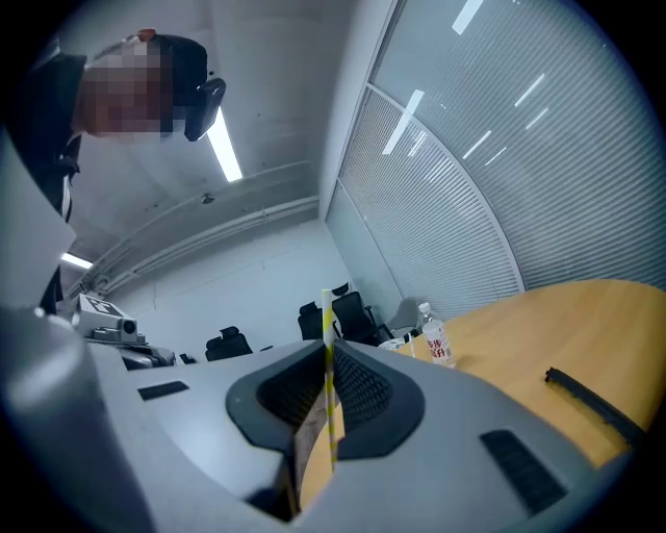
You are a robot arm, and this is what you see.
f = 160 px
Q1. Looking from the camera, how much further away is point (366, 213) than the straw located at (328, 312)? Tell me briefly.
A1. About 1.52 metres.

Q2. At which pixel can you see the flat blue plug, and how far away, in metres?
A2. I can't tell, because I don't see any flat blue plug.

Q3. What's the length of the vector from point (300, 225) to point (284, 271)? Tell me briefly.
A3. ~0.97 metres

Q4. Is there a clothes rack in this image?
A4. no

